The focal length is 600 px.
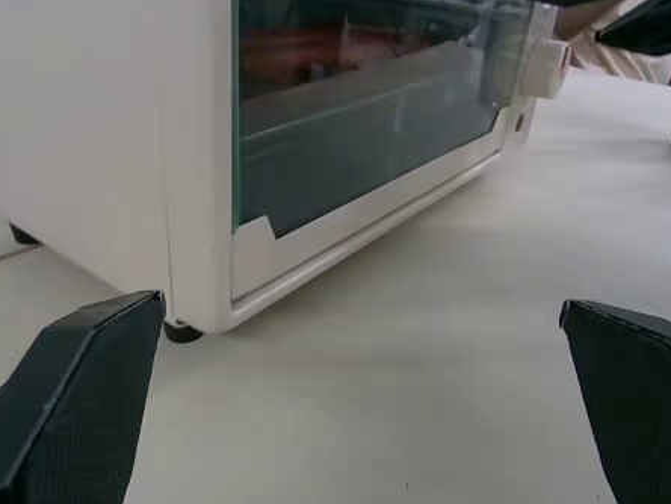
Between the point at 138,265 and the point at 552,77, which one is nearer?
the point at 138,265

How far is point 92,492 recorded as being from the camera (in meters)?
0.07

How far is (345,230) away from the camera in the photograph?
254 millimetres

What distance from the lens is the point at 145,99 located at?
0.586 ft

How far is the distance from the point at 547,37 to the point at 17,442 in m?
0.40

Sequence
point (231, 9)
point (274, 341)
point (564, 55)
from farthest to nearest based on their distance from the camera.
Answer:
1. point (564, 55)
2. point (274, 341)
3. point (231, 9)

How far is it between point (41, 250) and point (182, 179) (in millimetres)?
137

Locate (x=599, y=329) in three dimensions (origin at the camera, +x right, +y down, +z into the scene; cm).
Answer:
(4.1, 1.2, 9.3)

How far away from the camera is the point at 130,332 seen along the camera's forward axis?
0.08m

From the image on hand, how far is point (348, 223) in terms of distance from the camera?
0.838 feet

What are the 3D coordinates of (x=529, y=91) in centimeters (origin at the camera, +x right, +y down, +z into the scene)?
(12.5, -10.3, 38.9)

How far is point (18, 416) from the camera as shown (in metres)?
0.06

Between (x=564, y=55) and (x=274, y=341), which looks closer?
(x=274, y=341)

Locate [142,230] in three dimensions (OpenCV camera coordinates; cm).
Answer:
(-6.7, -0.7, 20.6)

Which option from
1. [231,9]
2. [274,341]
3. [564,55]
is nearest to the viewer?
[231,9]

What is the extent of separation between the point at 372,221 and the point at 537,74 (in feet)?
0.59

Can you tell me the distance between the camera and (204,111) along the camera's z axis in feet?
0.55

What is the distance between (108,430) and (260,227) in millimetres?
138

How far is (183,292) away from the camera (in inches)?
8.00

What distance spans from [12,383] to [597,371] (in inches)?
3.22

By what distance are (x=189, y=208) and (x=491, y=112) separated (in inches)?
9.36

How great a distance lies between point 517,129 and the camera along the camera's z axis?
412mm
